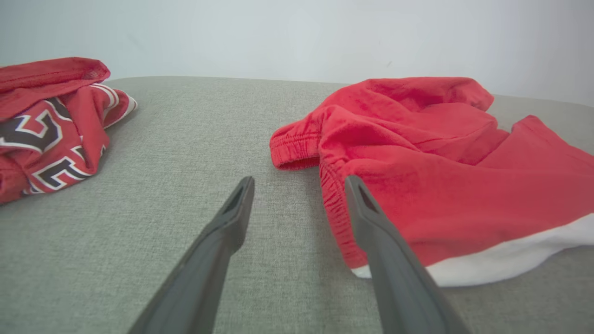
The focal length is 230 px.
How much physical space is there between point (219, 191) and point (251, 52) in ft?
1.570

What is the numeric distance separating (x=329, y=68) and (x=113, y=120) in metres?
0.481

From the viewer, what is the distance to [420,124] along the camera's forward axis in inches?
8.39

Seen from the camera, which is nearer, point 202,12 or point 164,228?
point 164,228

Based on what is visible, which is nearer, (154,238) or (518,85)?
(154,238)

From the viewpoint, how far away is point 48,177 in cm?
17.3

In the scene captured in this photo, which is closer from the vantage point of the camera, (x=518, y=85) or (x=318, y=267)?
(x=318, y=267)

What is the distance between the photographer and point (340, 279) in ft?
0.477

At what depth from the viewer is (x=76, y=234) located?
0.154m

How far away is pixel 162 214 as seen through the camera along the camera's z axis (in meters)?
0.169

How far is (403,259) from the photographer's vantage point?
0.221 feet

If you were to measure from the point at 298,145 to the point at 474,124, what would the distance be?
0.585 ft

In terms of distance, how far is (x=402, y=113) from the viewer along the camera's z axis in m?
0.217

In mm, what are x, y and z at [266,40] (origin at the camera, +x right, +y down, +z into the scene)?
(-75, -328, 525)

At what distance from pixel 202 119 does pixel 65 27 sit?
1.882 ft

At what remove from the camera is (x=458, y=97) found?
0.261m

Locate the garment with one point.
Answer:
(441, 172)

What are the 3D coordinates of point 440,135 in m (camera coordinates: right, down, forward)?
(0.123, -0.037, 0.191)
